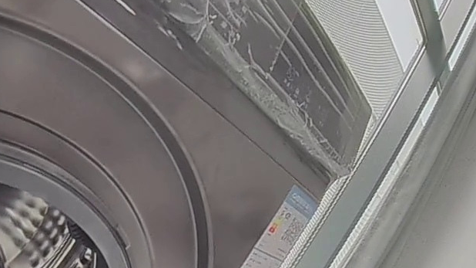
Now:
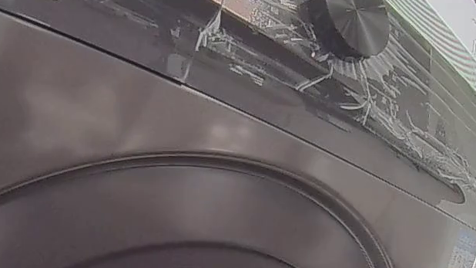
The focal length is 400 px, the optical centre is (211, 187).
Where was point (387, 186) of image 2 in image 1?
[215, 113]
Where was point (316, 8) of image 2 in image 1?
out of view
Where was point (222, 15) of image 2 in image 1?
out of view
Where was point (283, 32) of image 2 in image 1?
out of view
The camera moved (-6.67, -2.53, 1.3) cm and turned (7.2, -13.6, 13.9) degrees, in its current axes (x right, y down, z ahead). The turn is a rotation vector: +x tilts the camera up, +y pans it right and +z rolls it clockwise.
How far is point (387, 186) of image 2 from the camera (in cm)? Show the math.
In image 1: (215, 113)
Lens distortion: too large to triangulate
Estimated depth: about 28.3 cm
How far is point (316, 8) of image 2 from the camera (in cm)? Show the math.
In image 1: out of view, so can't triangulate
Estimated depth: about 21.4 cm
